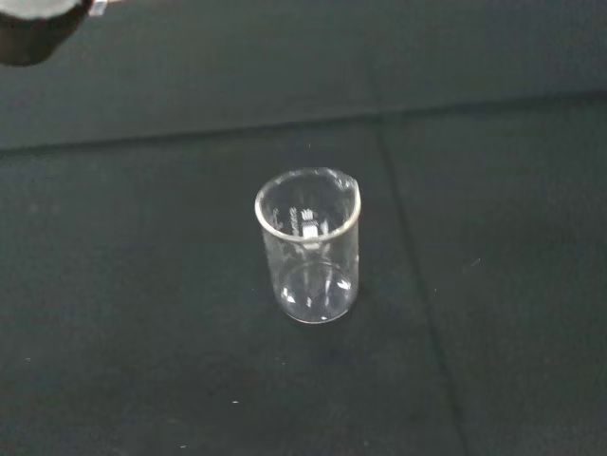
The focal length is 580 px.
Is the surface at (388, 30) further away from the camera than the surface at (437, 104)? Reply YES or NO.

YES

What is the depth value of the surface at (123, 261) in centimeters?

Close to 46.9 centimeters.

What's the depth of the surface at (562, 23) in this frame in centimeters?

The surface at (562, 23) sits about 68.7 centimeters away.

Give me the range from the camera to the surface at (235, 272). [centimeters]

Somewhere near 45.5 centimeters.

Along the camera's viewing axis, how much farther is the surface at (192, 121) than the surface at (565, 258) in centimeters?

Close to 14.7 centimeters.

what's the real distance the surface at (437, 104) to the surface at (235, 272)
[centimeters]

I'd say 28.5 centimeters.

